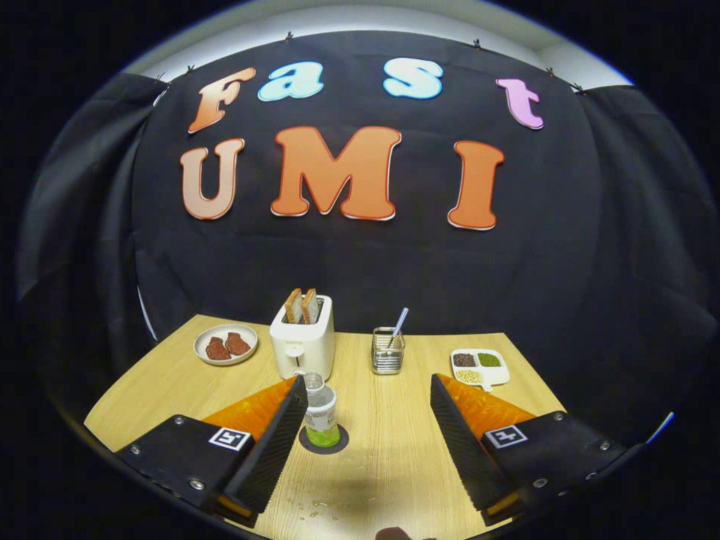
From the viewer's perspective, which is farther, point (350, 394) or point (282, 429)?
point (350, 394)

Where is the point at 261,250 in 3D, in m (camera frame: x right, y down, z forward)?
(-0.296, -0.068, 0.696)

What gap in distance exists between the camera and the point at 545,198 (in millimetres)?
548

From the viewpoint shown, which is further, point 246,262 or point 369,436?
point 246,262

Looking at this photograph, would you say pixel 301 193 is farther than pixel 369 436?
Yes

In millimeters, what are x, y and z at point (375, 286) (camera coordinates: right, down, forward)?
(43, 54, 684)

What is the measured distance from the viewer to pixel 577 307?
24.41 inches

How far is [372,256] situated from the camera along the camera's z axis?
0.66 m

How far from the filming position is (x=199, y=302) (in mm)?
801

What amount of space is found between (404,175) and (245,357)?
2.174 ft

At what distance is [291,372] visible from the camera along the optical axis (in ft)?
1.47

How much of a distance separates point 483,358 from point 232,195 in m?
0.88

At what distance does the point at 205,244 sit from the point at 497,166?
0.94 meters

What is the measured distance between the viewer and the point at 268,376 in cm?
49.4

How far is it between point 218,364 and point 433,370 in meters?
0.53

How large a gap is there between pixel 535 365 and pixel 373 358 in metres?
0.69

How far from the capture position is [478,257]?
0.62 metres

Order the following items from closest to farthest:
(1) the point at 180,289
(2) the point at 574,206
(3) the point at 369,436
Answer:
1. (3) the point at 369,436
2. (2) the point at 574,206
3. (1) the point at 180,289

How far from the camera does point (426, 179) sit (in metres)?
0.58

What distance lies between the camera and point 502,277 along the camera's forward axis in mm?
631

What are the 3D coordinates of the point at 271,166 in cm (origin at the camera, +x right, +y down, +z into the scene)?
(-25.0, -33.7, 60.6)

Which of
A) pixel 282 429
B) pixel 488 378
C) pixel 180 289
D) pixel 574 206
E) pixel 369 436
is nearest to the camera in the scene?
pixel 282 429

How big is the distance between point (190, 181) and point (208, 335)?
0.58m
